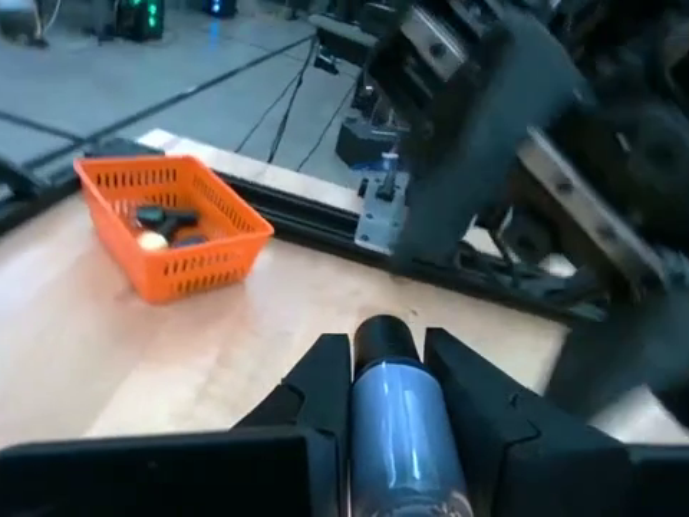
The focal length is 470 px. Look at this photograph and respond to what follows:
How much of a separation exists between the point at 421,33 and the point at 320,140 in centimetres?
321.7

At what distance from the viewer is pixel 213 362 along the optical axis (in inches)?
12.86

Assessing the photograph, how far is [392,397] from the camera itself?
0.244 feet

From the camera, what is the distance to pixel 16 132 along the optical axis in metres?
2.23

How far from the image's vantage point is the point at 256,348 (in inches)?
13.70

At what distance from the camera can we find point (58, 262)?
0.37 meters

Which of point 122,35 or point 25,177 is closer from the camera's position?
point 25,177

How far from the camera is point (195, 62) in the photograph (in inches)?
157.21

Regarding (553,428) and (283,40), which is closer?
(553,428)

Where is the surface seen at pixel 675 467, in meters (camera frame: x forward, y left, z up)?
(0.035, -0.025, -0.016)

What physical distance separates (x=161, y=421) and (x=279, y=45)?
5463 millimetres

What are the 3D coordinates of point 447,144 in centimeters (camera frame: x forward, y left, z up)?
(14.2, -3.1, 3.5)

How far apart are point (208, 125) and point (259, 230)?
9.140 ft

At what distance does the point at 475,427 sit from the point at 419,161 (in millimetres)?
102

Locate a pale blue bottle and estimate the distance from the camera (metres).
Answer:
[399,421], 0.070 metres

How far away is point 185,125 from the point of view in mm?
2842

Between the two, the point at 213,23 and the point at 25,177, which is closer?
the point at 25,177

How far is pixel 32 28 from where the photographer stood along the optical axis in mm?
3378
